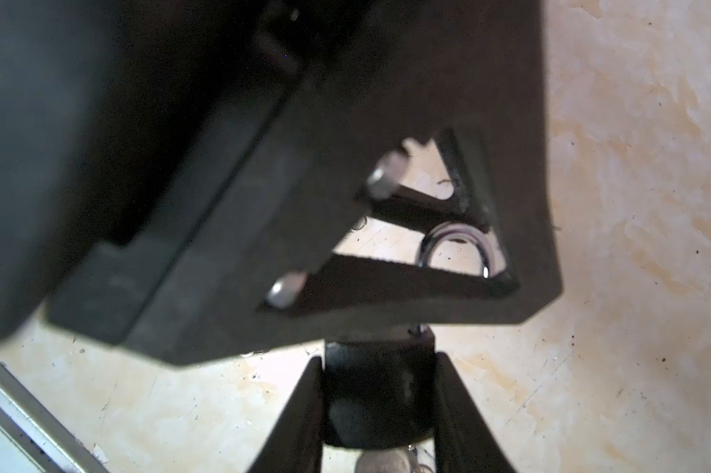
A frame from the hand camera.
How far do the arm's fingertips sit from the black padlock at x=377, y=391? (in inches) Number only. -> 0.5
